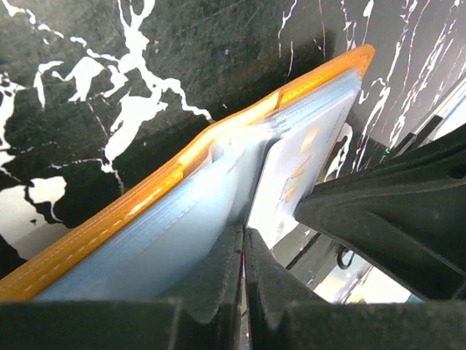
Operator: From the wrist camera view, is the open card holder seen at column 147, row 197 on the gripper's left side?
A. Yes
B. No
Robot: A
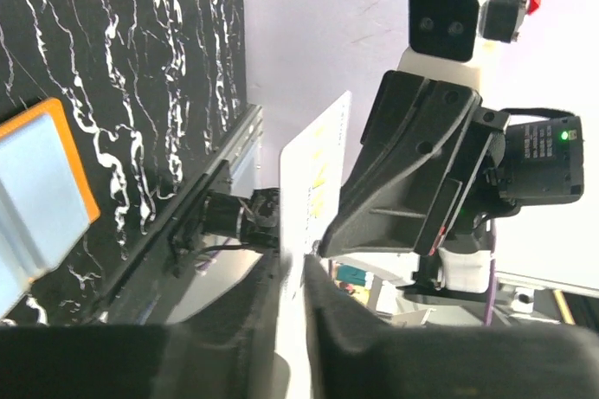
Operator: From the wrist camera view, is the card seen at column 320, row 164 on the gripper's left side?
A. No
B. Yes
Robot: A
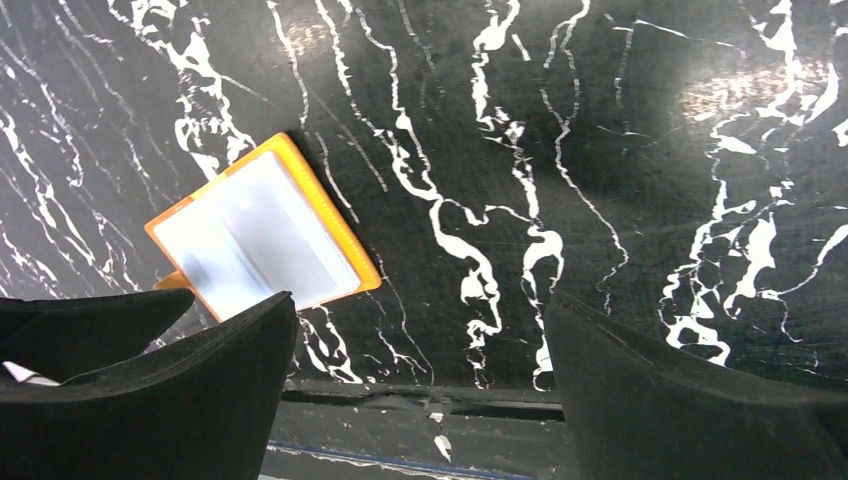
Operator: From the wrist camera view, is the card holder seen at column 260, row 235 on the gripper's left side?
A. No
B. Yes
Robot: B
